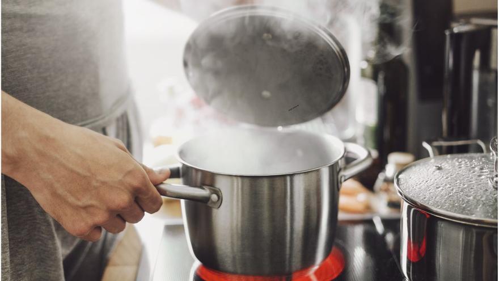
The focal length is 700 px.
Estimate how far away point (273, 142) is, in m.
0.99
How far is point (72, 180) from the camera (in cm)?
75.6
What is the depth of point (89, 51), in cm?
92.9
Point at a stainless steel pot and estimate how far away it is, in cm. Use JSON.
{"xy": [263, 197], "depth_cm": 78.3}
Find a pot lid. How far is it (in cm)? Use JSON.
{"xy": [265, 66], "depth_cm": 94.9}
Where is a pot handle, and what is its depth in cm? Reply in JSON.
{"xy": [190, 191], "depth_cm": 78.4}
